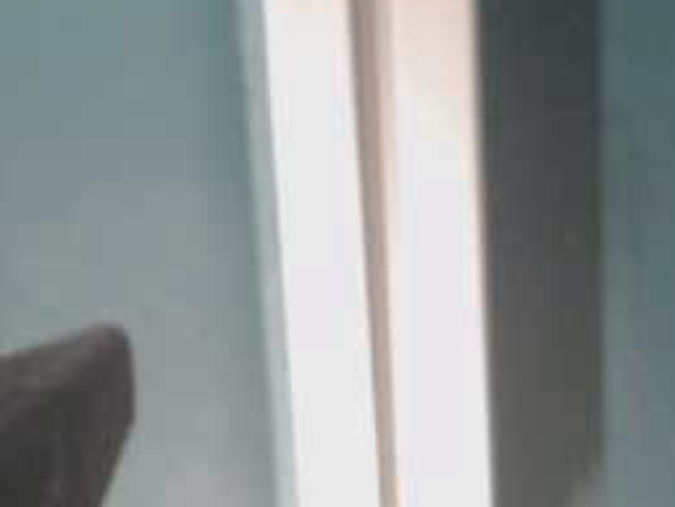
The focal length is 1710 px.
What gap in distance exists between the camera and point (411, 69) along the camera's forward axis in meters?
0.24

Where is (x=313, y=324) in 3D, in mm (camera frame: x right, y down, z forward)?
(-4, 11, 257)

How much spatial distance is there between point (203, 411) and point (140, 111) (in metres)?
0.06

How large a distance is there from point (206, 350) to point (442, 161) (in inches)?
3.08

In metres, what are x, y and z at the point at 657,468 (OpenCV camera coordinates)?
(0.059, 0.040, 0.313)

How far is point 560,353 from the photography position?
307 millimetres

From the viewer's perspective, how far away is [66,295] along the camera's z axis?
30.7 cm

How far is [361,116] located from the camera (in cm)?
25.0

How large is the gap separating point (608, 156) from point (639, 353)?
0.122ft

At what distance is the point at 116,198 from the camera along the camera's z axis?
30.1 centimetres

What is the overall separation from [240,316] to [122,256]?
23mm

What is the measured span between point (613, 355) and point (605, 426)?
0.01 m

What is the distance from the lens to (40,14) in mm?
293

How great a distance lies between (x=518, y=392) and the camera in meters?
0.31

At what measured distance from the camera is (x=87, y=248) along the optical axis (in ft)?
1.00

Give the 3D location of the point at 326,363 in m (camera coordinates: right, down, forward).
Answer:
(-0.002, 0.017, 0.258)

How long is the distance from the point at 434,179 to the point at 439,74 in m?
0.01

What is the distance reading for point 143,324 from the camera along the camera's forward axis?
1.012ft
